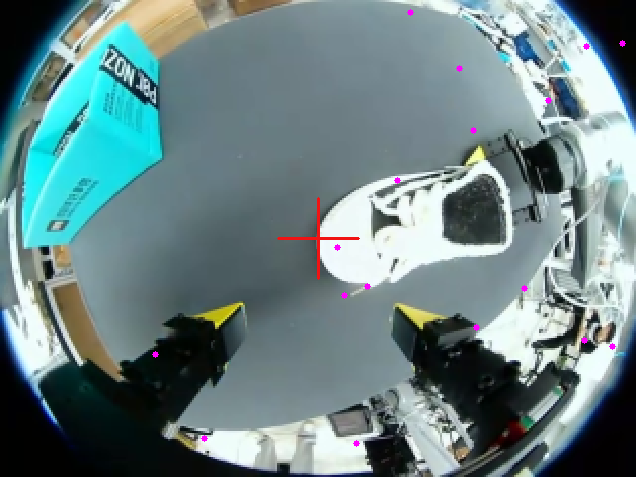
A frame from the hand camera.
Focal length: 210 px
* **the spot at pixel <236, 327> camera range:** 93 millimetres
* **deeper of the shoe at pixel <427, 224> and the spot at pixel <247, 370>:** the spot at pixel <247, 370>
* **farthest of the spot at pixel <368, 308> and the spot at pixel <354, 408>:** the spot at pixel <354, 408>
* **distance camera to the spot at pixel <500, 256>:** 258 millimetres
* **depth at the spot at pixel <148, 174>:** 210 millimetres
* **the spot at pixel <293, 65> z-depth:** 219 millimetres
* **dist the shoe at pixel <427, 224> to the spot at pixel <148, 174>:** 336 millimetres
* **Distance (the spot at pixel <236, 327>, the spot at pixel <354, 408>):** 1001 millimetres
